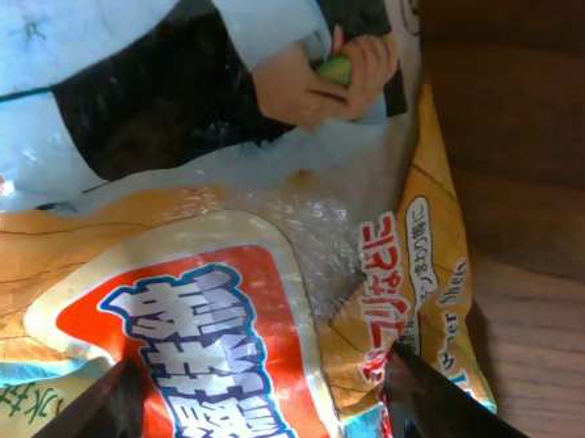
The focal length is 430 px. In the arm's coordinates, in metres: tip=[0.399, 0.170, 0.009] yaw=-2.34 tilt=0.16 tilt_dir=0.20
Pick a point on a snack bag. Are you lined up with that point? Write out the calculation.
Snack bag: pixel (165, 201)
Where the gripper would land: (252, 390)
Gap right in the image ≈ -0.011 m
Gap up in the image ≈ 0.048 m
Image right, in the arm's axes = (cos(yaw), sin(yaw)) = (cos(-2.34), sin(-2.34)) = (-0.696, -0.718)
Image up, in the arm's axes = (-sin(yaw), cos(yaw)) = (0.718, -0.696)
Move = gap right × image right + gap up × image up = -0.011 × (-0.696, -0.718) + 0.048 × (0.718, -0.696) = (0.042, -0.026) m
New position = tip + move = (0.399, 0.170) + (0.042, -0.026) = (0.441, 0.144) m
Distance to move = √(0.042² + (-0.026)²) = 0.049 m
Lined up (within 0.02 m)? 0.049 ≥ 0.02, so no
